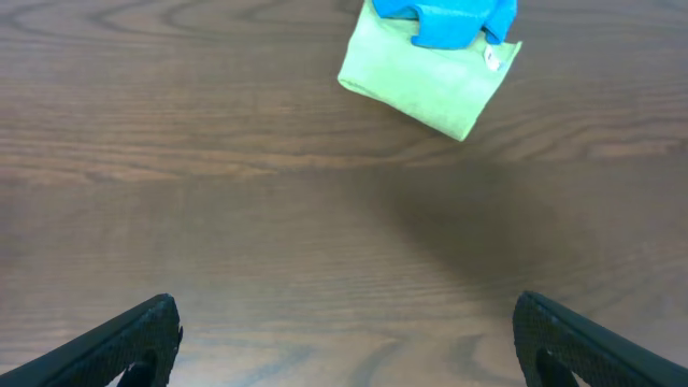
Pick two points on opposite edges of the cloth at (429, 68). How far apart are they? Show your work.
Actual size ~ 18.9 cm
Edge pixels: (350, 39), (493, 92)
Size in pixels = sqrt((493 - 350)**2 + (92 - 39)**2) = 153 px
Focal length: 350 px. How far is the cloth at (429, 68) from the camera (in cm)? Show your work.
Depth = focal length * actual size / size in pixels = 350 * 18.9 / 153 = 43.2 cm
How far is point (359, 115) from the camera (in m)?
0.416
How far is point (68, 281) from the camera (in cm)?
33.0
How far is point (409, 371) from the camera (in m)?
0.310
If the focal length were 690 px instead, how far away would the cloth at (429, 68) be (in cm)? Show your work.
Depth = focal length * actual size / size in pixels = 690 * 18.9 / 153 = 85.2 cm
